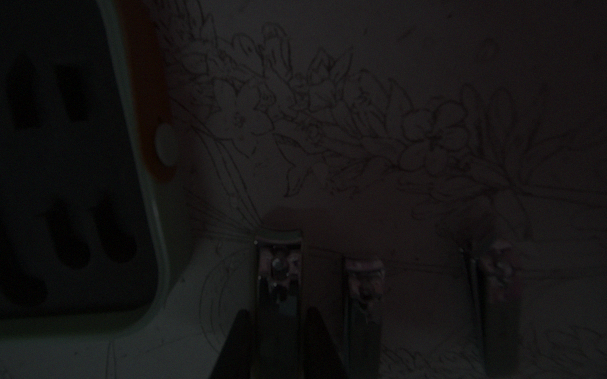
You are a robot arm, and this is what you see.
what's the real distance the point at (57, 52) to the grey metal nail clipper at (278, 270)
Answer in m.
0.085 m.
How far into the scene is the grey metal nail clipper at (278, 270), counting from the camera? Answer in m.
0.086 m.
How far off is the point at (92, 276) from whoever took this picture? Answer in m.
0.082 m.
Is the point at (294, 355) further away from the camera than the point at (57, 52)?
Yes.
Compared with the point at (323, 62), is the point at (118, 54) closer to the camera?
Yes.
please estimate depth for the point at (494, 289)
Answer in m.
0.089 m.
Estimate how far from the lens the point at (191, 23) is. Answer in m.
0.074 m.
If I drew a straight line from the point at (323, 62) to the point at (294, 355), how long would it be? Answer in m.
0.090 m.
